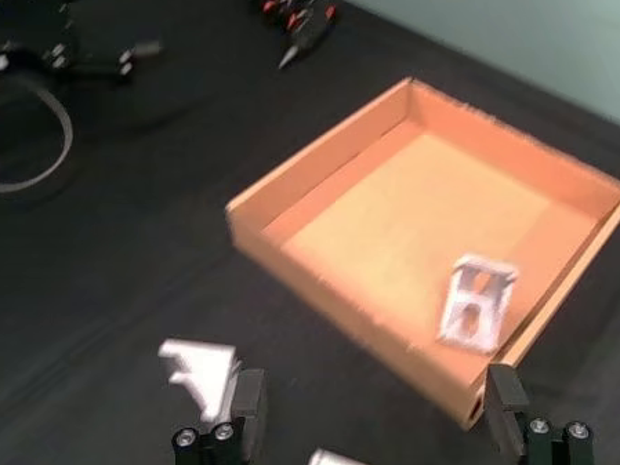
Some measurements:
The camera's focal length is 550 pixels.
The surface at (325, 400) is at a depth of 31.9cm.
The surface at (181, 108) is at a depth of 49.8cm.
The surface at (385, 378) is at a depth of 32.7cm.
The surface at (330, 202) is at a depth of 41.7cm.
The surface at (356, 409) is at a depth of 31.6cm.
